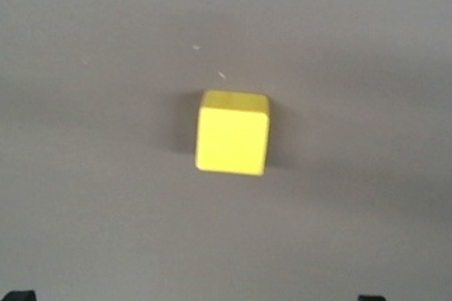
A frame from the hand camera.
the yellow block physical width (m)	0.050
